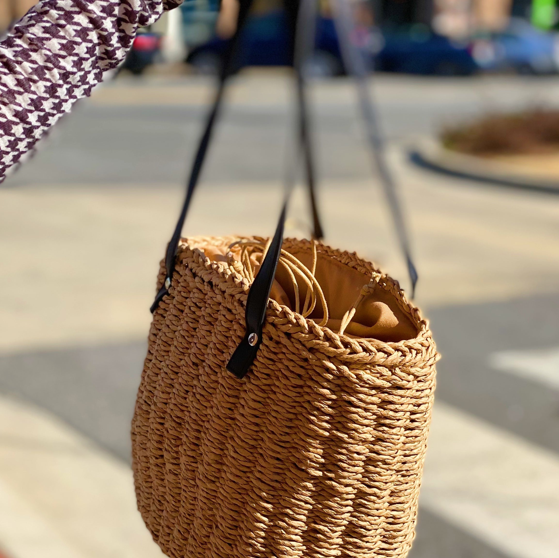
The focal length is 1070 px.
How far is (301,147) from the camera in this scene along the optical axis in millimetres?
1493

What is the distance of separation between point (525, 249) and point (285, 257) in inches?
278

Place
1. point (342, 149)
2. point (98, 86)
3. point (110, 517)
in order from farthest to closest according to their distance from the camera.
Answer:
point (342, 149), point (110, 517), point (98, 86)

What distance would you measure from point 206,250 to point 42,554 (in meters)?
2.09

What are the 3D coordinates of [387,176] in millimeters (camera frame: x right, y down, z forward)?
(151, -143, 1497)

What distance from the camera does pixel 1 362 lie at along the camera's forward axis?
17.7 ft

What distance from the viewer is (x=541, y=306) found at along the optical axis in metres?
6.75

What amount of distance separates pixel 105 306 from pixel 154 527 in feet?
15.8

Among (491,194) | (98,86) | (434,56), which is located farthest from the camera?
(434,56)

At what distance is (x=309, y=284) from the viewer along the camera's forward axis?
1.52 meters

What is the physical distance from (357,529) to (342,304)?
0.32 meters

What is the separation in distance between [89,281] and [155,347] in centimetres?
542

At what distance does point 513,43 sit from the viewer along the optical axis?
29606 mm

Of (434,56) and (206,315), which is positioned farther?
(434,56)

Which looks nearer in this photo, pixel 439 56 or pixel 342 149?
pixel 342 149

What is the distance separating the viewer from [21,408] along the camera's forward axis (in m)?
4.81

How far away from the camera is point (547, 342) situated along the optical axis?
19.9 ft

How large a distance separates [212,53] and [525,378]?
68.8ft

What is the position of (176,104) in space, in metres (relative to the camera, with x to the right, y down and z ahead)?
(-1.86, -3.15, 19.29)

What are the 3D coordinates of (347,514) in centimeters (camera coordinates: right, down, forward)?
(9, 31, 143)

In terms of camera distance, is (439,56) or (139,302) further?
(439,56)

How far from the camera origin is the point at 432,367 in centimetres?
141

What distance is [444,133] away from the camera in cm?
1448
